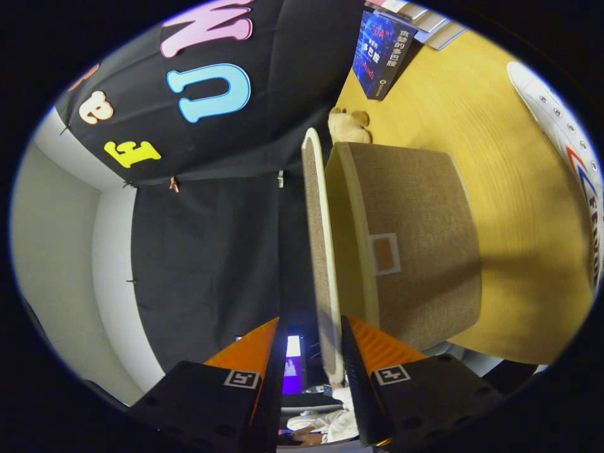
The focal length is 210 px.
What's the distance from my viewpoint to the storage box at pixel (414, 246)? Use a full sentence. Seen from the camera, the storage box at pixel (414, 246) lies at a depth of 7.3 in.
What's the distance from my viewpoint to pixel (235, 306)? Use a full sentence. Seen from the camera, pixel (235, 306) lies at a depth of 42.3 in.
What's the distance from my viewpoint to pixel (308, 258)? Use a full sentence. Seen from the camera, pixel (308, 258) lies at a depth of 44.6 in.
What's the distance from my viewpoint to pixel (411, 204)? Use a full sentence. Seen from the camera, pixel (411, 204) lies at a depth of 7.7 in.
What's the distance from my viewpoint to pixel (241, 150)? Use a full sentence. Seen from the camera, pixel (241, 150) lies at a depth of 40.8 in.
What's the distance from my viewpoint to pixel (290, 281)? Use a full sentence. Seen from the camera, pixel (290, 281) lies at a depth of 43.8 in.
